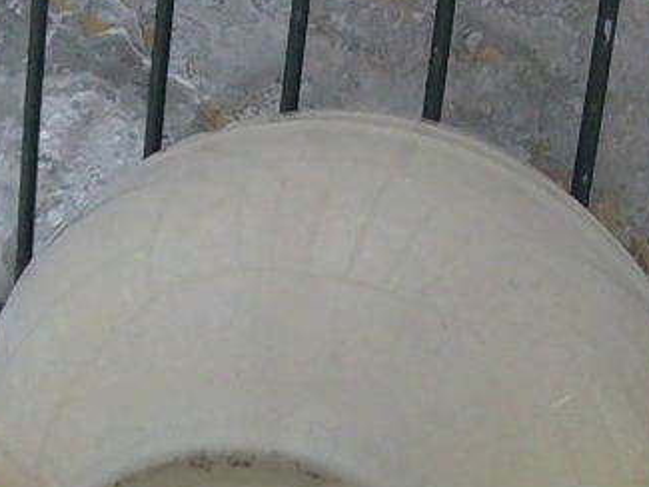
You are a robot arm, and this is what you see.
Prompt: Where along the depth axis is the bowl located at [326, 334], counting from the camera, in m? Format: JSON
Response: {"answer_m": 0.073}

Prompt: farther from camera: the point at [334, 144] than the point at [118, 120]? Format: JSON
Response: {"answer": false}

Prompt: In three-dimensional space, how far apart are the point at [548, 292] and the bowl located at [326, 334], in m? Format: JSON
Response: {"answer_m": 0.023}

